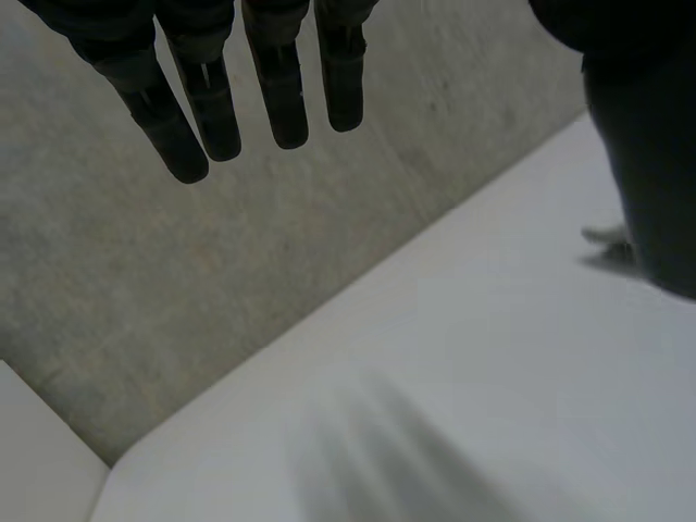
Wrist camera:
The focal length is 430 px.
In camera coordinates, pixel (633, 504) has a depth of 18.9 centimeters.
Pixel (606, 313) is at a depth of 30.2 centimeters.
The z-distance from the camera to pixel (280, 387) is 47.2 centimeters.
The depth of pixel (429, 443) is 28.8 centimeters.
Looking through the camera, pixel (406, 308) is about 47.6 centimeters away.
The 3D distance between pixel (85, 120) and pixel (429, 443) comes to 52.8 centimeters.
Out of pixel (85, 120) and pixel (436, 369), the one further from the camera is pixel (85, 120).
